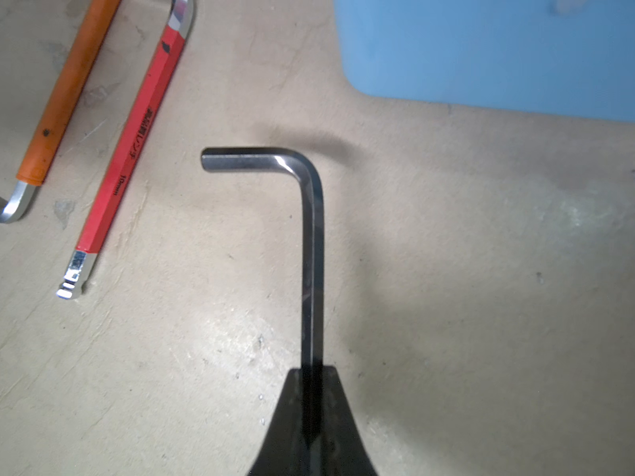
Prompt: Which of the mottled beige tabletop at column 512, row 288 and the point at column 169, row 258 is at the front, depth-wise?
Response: mottled beige tabletop at column 512, row 288

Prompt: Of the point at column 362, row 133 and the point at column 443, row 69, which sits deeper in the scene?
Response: point at column 362, row 133

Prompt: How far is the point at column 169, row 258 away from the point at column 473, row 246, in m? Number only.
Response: 0.154

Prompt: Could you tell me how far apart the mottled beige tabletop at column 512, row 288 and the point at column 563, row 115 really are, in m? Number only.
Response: 0.071

